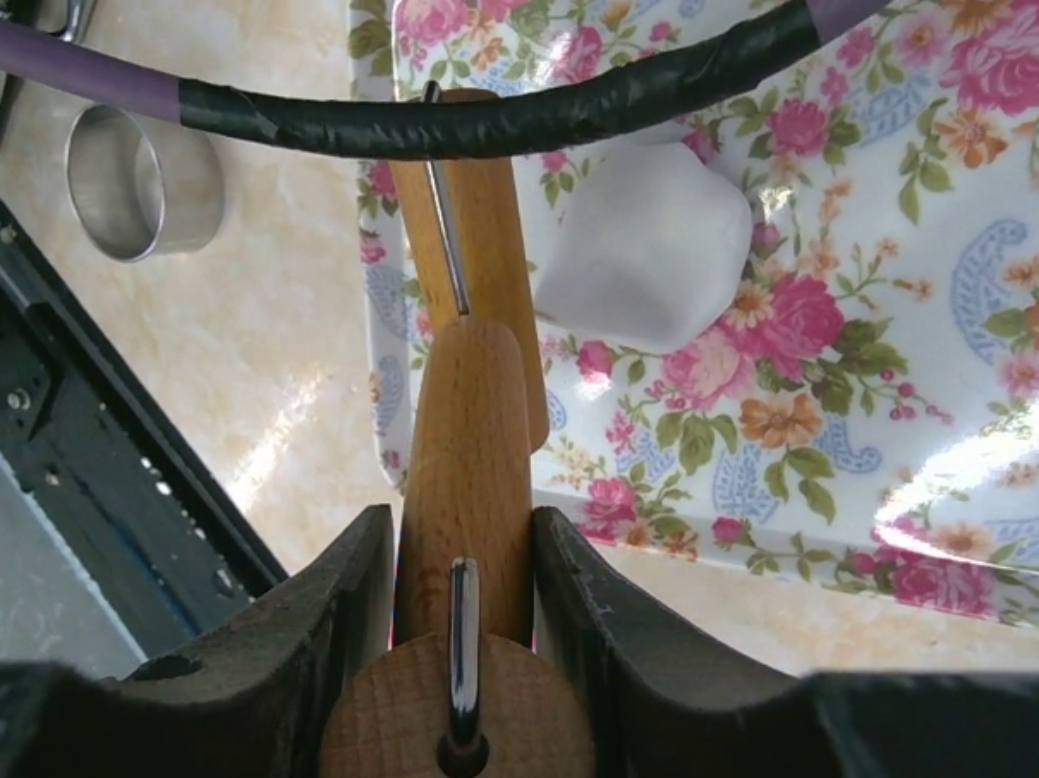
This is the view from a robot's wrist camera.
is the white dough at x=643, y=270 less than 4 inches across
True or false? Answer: true
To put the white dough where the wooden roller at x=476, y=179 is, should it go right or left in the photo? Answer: left
